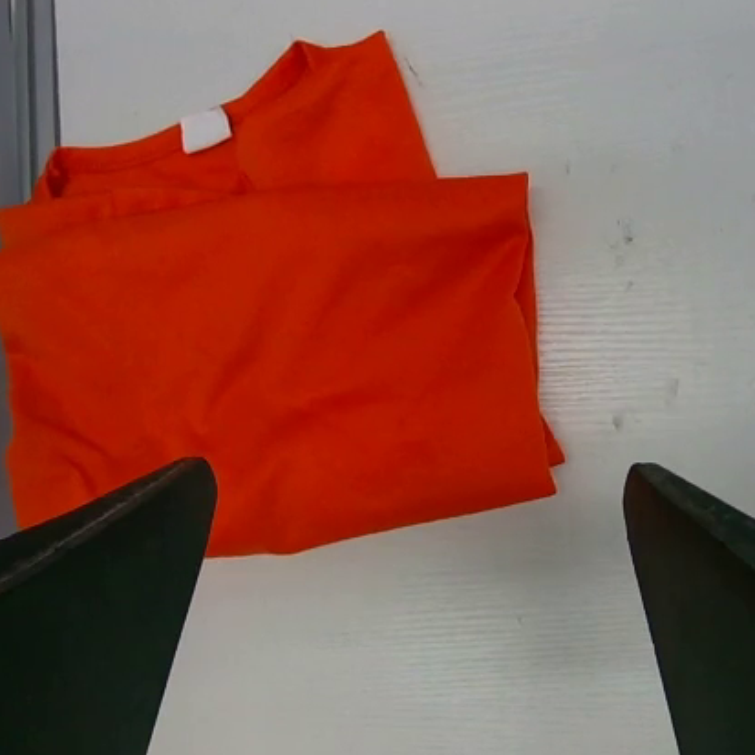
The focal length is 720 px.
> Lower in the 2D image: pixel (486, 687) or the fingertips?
Pixel (486, 687)
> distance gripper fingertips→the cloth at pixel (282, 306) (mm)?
Approximately 195 mm
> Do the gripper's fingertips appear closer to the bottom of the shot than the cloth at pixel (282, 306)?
Yes
